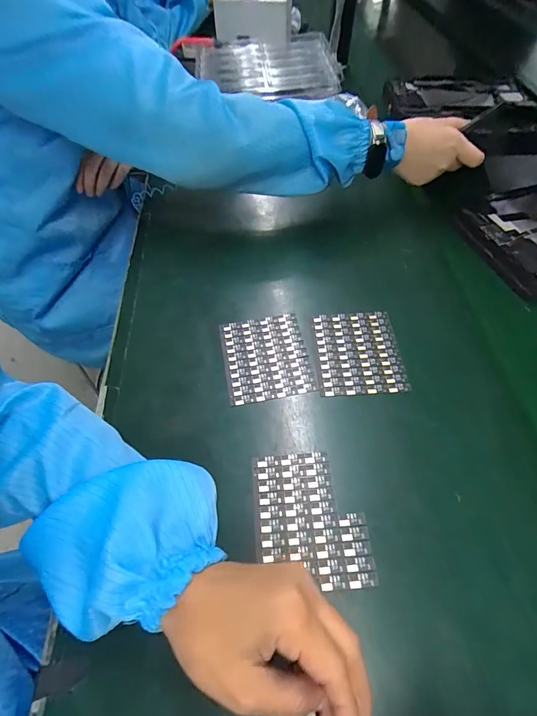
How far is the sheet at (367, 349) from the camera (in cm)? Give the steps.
Edge pixels: (318, 369), (406, 370)
Physical span ~ 8.7 cm
Apparent span = sqrt((406 - 318)**2 + (370 - 369)**2) = 88 px
Focal length ~ 380 px
Depth = focal length * physical span / apparent span = 380 * 8.7 / 88 = 37.6 cm
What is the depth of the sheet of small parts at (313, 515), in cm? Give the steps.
Edge pixels: (322, 453), (323, 592)
Physical span ~ 10.7 cm
Apparent span = sqrt((323 - 322)**2 + (592 - 453)**2) = 139 px
Depth = focal length * physical span / apparent span = 380 * 10.7 / 139 = 29.3 cm
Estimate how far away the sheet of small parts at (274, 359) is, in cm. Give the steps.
Edge pixels: (224, 366), (307, 352)
Physical span ~ 8.4 cm
Apparent span = sqrt((307 - 224)**2 + (366 - 352)**2) = 84 px
Depth = focal length * physical span / apparent span = 380 * 8.4 / 84 = 38.0 cm
